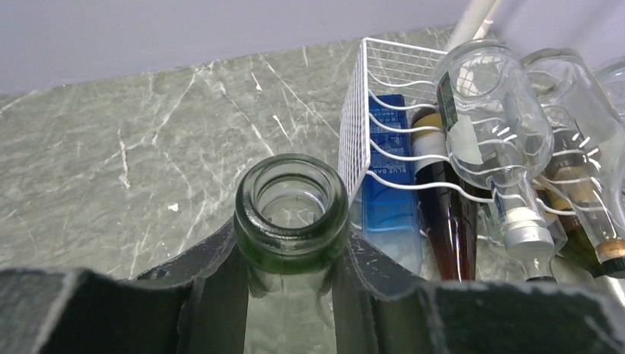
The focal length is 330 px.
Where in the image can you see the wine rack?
[367,93]

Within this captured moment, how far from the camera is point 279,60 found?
600 millimetres

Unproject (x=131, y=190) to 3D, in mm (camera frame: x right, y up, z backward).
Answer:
(-228, -17, -407)

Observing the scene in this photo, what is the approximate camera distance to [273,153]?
0.472 meters

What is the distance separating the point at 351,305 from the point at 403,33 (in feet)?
2.491

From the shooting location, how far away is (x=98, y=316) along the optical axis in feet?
0.128

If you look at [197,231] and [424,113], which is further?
[424,113]

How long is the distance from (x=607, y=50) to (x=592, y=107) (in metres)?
0.461

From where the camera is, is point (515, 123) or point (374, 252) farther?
point (515, 123)

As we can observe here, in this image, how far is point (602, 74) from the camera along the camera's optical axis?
384 mm

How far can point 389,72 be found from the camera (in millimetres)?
635

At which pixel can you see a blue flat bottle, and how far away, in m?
[391,198], 0.364 m

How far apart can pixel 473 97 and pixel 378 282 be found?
318 mm

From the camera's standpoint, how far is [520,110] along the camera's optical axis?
12.23 inches

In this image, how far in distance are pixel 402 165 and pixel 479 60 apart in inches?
5.45

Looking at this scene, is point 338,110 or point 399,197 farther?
point 338,110

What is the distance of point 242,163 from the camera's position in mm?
454

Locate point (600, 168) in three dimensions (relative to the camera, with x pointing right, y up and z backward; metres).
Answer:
(0.280, 0.008, -0.316)

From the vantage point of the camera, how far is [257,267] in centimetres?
9.7
